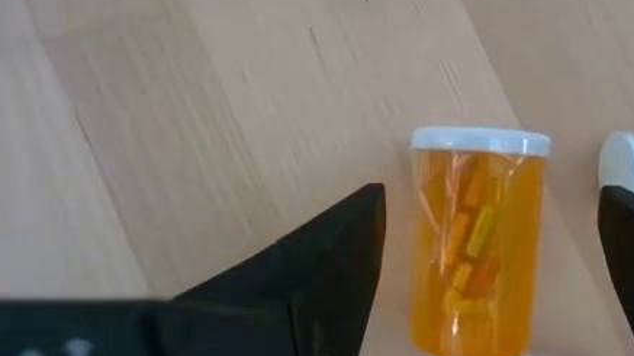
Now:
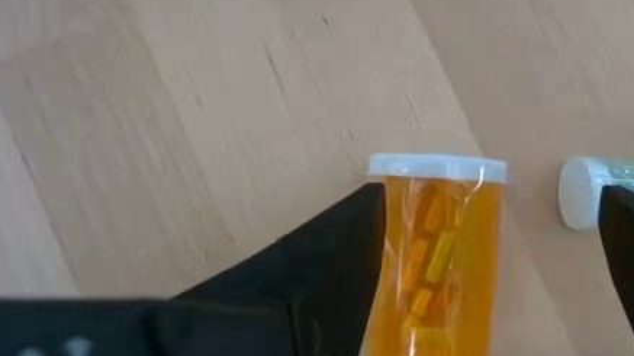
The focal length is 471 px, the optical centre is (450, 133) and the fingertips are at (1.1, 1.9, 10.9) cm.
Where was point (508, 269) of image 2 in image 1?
[549, 244]
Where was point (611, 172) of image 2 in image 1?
out of view
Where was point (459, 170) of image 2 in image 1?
[502, 144]
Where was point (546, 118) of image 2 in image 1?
[587, 92]
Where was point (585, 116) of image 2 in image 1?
[625, 91]
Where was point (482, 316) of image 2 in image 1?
[525, 289]
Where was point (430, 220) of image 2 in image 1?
[471, 195]
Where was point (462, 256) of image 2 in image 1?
[506, 228]
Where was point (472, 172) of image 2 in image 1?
[515, 145]
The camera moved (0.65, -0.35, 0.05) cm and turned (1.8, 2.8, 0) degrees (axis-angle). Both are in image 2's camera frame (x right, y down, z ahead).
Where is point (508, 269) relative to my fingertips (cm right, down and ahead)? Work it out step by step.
Same point in image 1: (549, 244)
Lens distortion: small
Corrected for the turn = (549, 244) rotated by (-1.8, -2.8, 0) degrees = (526, 259)
Parallax in x = 526 - 508 = 18 px
Pixels from centre = 526 - 450 = 76 px
Depth = (focal length * move right - pixels from centre * move ahead) / parallax = (471 * 0.65 - 76 * 0.05) / 18 = (306.15 - 3.8) / 18 = 302.35 / 18 = 16.8 cm
Right of the camera = (x - centre x) * depth / focal length = (508 - 450) * 16.8 / 471 = 2.1 cm
Down from the camera = (y - centre y) * depth / focal length = (269 - 133) * 16.8 / 471 = 4.9 cm
From the fingertips = (right, down, depth) - fingertips = (2.1, 4.9, 16.8) - (1.1, 1.9, 10.9) = (1.0, 3.0, 5.9) cm
Between the fingers? no
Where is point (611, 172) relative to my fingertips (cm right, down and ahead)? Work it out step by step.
Same point in image 1: out of view, so can't triangulate
Estimated depth: about 16.9 cm
Right of the camera = (x - centre x) * depth / focal length = (611 - 450) * 16.9 / 471 = 5.8 cm
Down from the camera = (y - centre y) * depth / focal length = (172 - 133) * 16.9 / 471 = 1.4 cm
From the fingertips = (right, down, depth) - fingertips = (5.8, 1.4, 16.9) - (1.1, 1.9, 10.9) = (4.7, -0.5, 6.0) cm
Between the fingers? no
